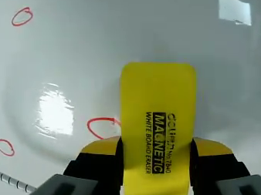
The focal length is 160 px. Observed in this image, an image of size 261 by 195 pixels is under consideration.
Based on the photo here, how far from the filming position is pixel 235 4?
117mm

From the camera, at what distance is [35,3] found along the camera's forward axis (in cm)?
13.5

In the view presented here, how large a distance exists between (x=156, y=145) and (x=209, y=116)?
6.8cm

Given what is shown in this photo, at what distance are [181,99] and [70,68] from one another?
10.0 centimetres

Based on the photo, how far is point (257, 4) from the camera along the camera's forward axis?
11.4 centimetres

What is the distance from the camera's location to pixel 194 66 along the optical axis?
130 mm

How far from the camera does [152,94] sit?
0.094m

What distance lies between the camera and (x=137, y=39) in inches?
5.17

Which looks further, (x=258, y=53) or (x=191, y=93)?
(x=258, y=53)

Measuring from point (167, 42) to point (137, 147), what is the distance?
0.089m

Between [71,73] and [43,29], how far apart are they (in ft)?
0.186

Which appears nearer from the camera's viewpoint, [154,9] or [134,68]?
[134,68]

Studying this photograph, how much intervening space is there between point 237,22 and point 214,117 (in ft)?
0.315

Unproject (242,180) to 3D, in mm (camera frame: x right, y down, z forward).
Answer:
(44, 38, 50)

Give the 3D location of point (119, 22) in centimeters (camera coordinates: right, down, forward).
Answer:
(-1.1, -6.4, 13.1)

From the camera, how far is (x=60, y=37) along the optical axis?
13.7 centimetres

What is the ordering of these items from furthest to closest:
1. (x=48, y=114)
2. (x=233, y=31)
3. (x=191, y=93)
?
(x=48, y=114) > (x=233, y=31) > (x=191, y=93)

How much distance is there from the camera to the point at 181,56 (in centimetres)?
13.0

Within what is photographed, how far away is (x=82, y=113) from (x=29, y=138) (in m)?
0.079

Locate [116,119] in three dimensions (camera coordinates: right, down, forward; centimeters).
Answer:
(-1.3, 2.0, 14.2)

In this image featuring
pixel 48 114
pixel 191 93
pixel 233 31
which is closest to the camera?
pixel 191 93

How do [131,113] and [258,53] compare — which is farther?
[258,53]

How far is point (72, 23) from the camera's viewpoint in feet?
0.441
